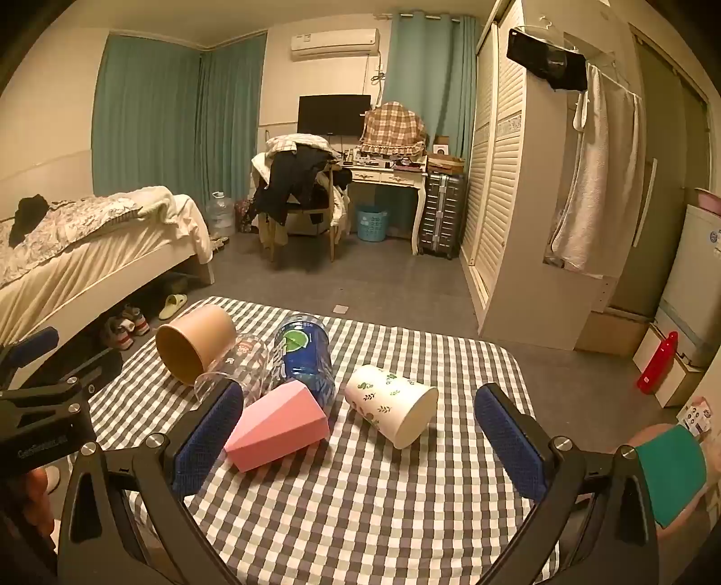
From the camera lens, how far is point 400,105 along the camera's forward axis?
2025mm

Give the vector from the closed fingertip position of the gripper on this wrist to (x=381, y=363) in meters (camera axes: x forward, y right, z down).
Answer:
(0.238, 0.027, 0.046)

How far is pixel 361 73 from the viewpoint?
1971 millimetres

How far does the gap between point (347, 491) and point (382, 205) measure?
2540 millimetres

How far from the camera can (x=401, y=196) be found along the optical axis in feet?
7.828

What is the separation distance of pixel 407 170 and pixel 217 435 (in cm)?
222.9

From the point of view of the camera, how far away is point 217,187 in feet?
9.579

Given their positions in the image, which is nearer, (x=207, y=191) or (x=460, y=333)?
(x=460, y=333)

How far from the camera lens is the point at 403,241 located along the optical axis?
2.560 metres

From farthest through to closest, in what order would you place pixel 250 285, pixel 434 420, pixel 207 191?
pixel 207 191, pixel 250 285, pixel 434 420

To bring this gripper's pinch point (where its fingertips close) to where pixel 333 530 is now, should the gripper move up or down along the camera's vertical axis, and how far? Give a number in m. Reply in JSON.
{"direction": "down", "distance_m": 0.152}

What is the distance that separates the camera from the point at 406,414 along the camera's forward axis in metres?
0.223

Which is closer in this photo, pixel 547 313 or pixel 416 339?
pixel 416 339

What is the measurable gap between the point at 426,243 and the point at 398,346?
1977mm

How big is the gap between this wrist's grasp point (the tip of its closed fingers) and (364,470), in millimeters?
157

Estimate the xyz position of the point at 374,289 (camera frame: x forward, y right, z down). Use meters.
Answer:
(1.686, 0.082, -0.079)

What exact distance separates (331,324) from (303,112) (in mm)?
2664

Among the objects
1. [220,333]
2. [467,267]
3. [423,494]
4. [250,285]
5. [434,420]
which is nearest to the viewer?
[423,494]

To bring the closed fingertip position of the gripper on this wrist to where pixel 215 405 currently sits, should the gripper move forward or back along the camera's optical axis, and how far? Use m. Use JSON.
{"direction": "back", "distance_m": 0.048}

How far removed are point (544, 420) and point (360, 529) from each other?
3.269 ft

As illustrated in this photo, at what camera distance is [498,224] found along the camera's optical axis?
1371 millimetres

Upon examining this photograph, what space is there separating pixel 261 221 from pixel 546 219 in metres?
1.858

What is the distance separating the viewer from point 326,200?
1778 millimetres

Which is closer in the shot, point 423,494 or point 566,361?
point 423,494

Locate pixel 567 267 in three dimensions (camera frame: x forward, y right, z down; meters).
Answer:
(1.001, 0.940, -0.156)

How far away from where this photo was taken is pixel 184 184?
2678 millimetres

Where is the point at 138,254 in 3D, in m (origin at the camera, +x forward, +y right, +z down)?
(0.979, -1.043, -0.226)
